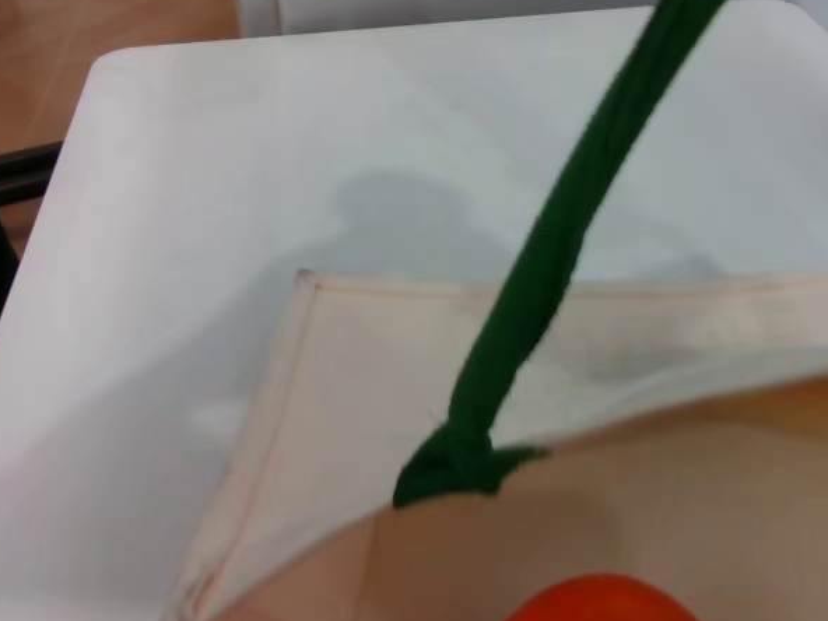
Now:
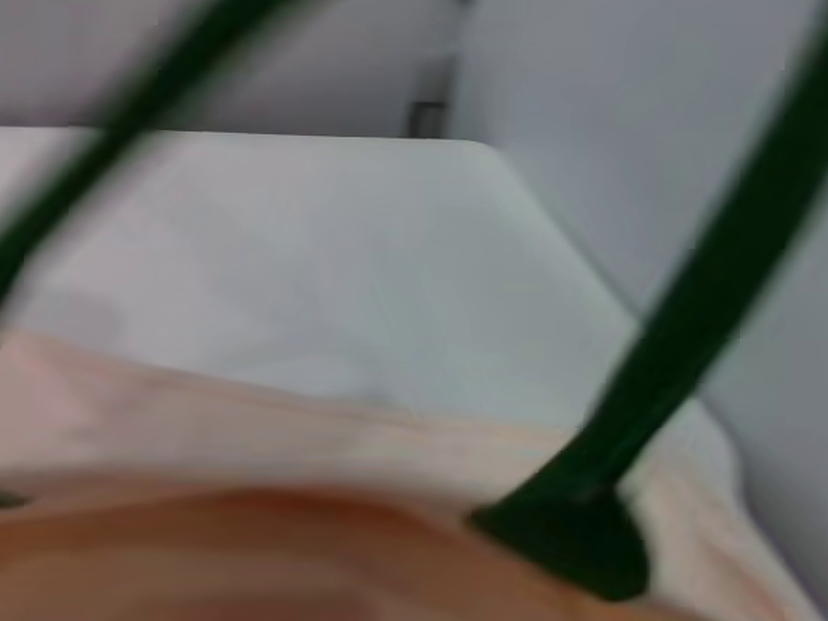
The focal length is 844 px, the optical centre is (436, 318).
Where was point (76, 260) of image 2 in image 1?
[446, 149]
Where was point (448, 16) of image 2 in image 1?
out of view
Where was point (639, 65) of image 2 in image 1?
out of view
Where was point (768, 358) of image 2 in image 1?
out of view
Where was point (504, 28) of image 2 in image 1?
out of view
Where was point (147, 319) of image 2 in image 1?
[516, 196]
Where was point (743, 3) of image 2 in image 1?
out of view
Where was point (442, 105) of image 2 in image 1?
out of view
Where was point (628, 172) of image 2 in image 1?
out of view
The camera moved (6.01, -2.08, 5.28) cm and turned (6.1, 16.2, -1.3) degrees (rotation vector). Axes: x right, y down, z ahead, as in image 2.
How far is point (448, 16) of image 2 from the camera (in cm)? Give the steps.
Same point in image 1: out of view, so can't triangulate
Depth ≈ 78.2 cm
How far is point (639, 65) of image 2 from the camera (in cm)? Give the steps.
Same point in image 1: out of view, so can't triangulate
Depth ≈ 51.6 cm
